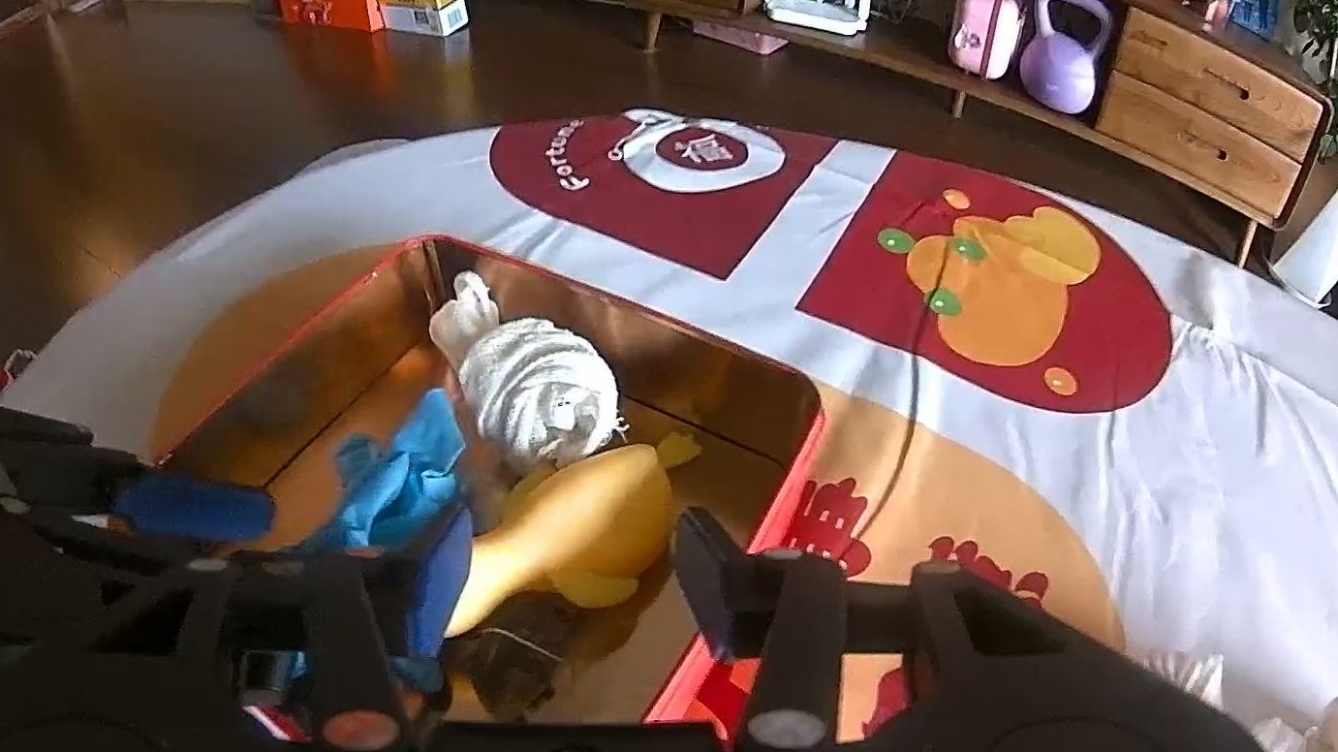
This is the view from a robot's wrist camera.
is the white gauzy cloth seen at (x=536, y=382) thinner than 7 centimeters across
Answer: yes
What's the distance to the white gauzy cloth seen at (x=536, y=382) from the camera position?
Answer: 25.0 centimeters
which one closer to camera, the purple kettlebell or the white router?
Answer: the purple kettlebell
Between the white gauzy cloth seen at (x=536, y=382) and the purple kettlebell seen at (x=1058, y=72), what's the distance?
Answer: 147.3 centimeters
